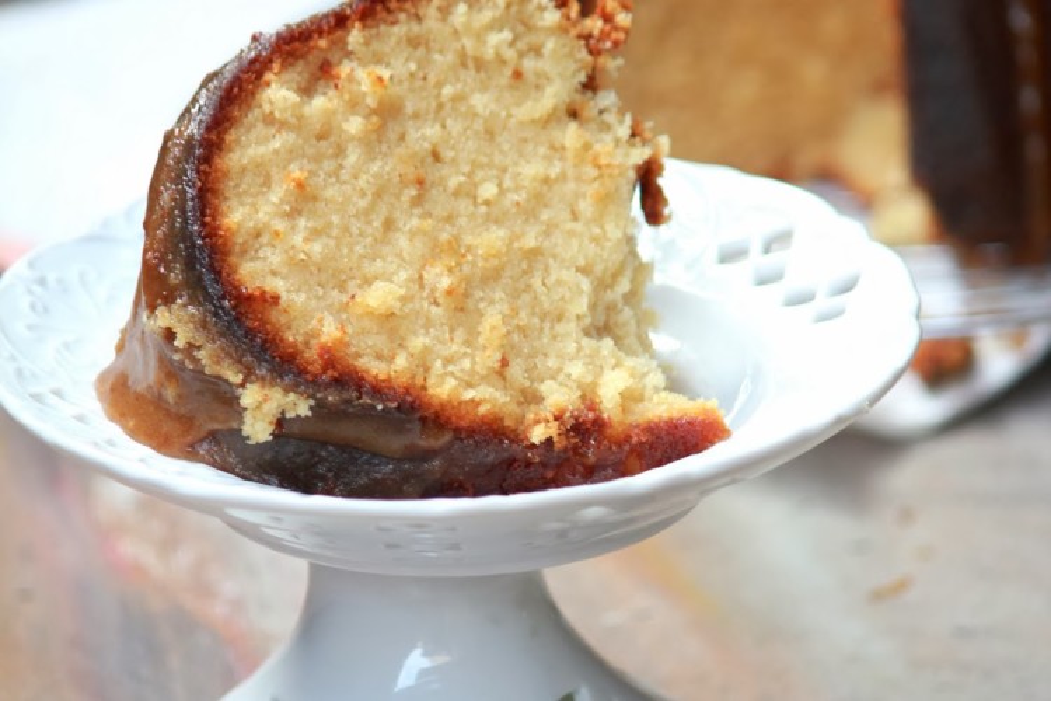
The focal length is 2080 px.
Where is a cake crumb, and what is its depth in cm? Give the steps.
Position in the image: (269, 410)
Endpoints: (241, 425), (307, 397)
Size in the image = √((307 − 241)² + (425 − 397)²) = 72 px
Real size ≈ 1.2 cm
Distance = focal length × real size ÷ size in the image = 2080 × 1.2 ÷ 72 = 34.7 cm
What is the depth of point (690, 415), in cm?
36.3
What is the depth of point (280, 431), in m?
0.350
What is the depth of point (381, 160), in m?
0.378
